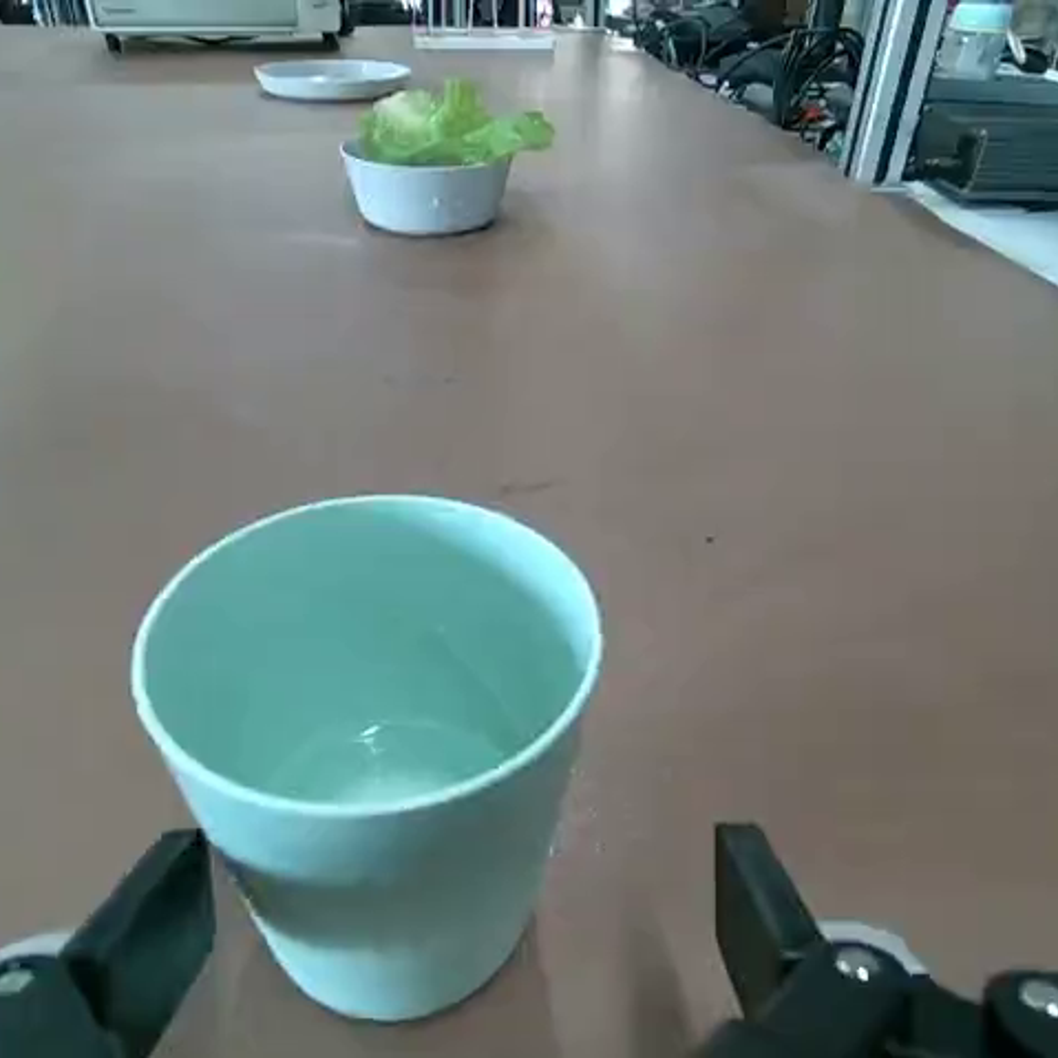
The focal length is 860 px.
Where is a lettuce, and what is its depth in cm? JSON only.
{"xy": [414, 129], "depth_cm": 60.9}
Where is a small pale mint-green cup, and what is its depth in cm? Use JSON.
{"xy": [365, 676], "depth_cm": 19.6}
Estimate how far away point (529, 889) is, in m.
0.161
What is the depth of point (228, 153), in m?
0.759
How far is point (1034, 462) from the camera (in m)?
0.357
